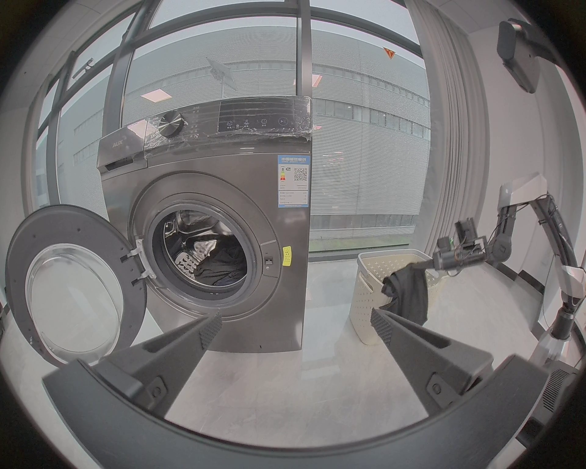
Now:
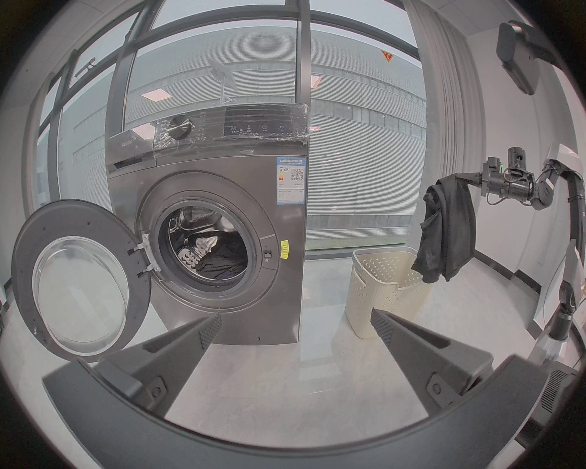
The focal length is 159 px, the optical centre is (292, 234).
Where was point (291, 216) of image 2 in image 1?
[294, 220]
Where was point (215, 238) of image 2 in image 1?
[214, 241]
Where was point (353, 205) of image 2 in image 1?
[357, 205]
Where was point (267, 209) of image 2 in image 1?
[267, 213]
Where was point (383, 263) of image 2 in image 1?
[389, 266]
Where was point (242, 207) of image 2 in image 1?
[240, 210]
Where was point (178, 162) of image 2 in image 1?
[170, 162]
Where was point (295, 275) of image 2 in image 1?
[299, 283]
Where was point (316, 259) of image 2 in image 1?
[318, 261]
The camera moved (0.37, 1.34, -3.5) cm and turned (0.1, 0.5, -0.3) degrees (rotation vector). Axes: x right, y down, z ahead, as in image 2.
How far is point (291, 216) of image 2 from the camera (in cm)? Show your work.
In image 1: (294, 220)
Lens distortion: small
Without the rotation = (294, 220) rotated by (-0.1, -0.5, 0.3) degrees = (293, 220)
Disparity in y = 220 − 216 = 4 px, too small to triangulate
Estimated depth ≈ 39.0 cm
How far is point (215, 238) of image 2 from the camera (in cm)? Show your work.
In image 1: (214, 241)
Lens distortion: small
Without the rotation = (214, 241) rotated by (-0.1, -0.5, 0.3) degrees = (212, 241)
Disparity in x = 212 − 215 = -3 px, too small to triangulate
Estimated depth ≈ 69.9 cm
